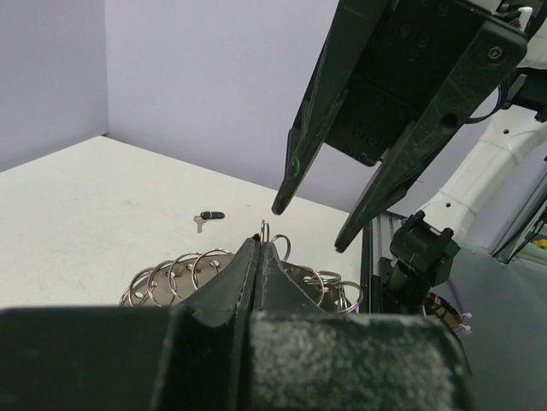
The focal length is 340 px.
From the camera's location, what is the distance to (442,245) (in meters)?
0.456

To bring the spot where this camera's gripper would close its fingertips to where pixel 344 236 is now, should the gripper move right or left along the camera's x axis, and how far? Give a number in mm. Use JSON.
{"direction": "right", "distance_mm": 42}

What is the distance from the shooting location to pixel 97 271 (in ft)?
1.567

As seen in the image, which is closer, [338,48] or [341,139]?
[338,48]

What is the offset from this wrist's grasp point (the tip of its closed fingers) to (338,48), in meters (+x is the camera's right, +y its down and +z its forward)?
(0.037, -0.094, 0.011)

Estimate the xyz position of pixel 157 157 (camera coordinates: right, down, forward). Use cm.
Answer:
(-28.1, -12.8, 82.7)

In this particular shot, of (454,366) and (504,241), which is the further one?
(504,241)

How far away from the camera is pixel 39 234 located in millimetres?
513

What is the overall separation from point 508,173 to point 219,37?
2.026 feet

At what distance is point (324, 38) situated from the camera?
684 mm

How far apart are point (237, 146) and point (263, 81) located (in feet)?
0.560

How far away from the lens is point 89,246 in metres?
0.516

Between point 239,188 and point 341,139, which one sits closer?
point 341,139

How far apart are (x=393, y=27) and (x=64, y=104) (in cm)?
79.4

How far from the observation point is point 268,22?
698 millimetres

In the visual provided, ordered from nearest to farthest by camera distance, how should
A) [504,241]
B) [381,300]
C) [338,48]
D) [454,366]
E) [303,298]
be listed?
1. [454,366]
2. [303,298]
3. [338,48]
4. [381,300]
5. [504,241]

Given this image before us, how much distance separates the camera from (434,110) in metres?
0.158

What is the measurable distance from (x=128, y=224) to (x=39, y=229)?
0.130 m

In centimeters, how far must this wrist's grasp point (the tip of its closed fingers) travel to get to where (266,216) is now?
55.1

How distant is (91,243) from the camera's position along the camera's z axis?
0.522 meters

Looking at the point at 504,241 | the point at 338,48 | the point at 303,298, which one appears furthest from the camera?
the point at 504,241

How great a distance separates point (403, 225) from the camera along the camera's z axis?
19.65 inches

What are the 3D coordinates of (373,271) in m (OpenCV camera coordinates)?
(0.188, 0.115, 0.616)

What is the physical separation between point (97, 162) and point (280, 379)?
81.8 centimetres

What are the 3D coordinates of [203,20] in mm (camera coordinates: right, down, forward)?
(-148, -411, 729)

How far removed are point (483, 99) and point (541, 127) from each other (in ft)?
1.201

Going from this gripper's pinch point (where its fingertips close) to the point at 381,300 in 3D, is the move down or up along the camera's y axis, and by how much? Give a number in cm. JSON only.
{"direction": "down", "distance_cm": 12.9}
